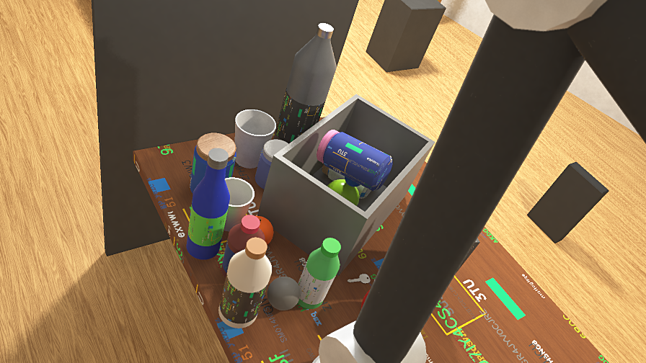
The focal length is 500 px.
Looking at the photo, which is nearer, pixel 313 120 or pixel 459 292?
pixel 459 292

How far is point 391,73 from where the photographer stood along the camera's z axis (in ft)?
9.363

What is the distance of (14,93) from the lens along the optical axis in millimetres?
1966

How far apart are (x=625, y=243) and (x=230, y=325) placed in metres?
2.167

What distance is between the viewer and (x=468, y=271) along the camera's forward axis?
1.049m

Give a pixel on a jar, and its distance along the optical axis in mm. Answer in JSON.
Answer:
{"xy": [354, 159], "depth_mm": 925}

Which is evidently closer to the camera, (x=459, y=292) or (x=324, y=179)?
(x=459, y=292)

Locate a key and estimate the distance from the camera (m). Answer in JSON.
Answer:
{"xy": [360, 279], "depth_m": 0.959}

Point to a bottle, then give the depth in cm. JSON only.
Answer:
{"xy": [209, 208], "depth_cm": 80.4}

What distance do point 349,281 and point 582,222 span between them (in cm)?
183.2

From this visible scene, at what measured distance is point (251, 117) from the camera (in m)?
1.077

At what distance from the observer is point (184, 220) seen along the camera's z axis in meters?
0.950

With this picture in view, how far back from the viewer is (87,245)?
158.9cm

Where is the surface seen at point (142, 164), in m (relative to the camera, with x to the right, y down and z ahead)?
(-0.365, -0.034, 1.018)

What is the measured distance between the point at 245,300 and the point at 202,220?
15.4 centimetres

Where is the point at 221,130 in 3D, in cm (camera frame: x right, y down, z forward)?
(-29.2, -14.6, 144.9)

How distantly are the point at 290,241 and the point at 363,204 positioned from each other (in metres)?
0.208

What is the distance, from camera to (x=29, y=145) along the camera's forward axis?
1808mm

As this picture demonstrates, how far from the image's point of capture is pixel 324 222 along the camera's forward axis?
0.901m

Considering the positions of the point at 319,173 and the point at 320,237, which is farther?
the point at 319,173

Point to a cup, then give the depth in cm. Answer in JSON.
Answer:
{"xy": [250, 142], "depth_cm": 102.6}
